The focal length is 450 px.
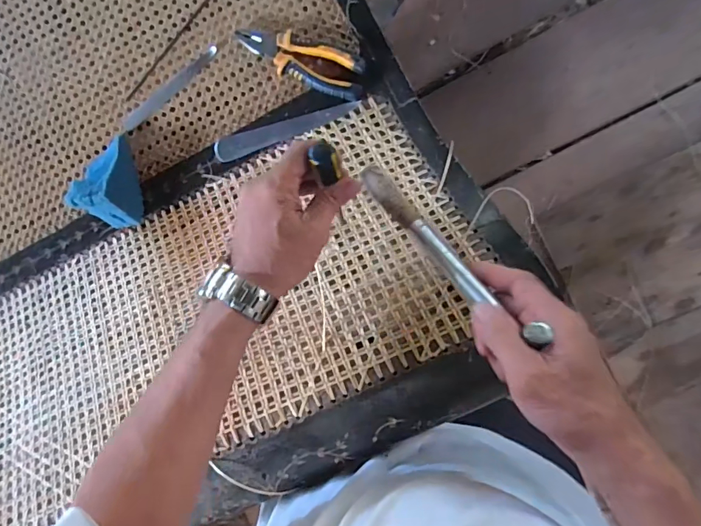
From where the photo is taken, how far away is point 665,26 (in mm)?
1256

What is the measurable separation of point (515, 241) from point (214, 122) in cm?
37.5

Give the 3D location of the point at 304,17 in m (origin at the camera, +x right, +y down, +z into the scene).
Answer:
(-0.056, -0.293, 0.532)

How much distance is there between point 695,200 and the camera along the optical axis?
1.216 m

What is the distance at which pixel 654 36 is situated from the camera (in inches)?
49.38

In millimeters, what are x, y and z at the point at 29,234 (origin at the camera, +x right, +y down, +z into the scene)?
(-426, -38, 554)

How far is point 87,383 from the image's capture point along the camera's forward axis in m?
0.485

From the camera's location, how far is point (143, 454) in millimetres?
296

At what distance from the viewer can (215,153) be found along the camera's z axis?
1.792 ft

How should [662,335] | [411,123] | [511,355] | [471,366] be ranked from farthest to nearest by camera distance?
[662,335] > [411,123] > [471,366] > [511,355]

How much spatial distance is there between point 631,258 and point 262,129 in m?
1.077

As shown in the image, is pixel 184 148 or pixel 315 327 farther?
pixel 184 148

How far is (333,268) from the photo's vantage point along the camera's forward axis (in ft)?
1.549

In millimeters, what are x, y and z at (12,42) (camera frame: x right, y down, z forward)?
(-437, -284, 537)

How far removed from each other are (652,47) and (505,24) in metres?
0.378

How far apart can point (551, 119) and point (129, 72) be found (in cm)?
109.4

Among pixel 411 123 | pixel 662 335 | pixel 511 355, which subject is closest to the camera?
pixel 511 355

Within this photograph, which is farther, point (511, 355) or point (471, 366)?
point (471, 366)

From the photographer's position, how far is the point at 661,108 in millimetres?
1235

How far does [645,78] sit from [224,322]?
4.529 feet

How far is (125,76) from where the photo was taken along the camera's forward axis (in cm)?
53.9

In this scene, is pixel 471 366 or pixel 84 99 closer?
pixel 471 366

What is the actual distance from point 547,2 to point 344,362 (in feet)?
4.159
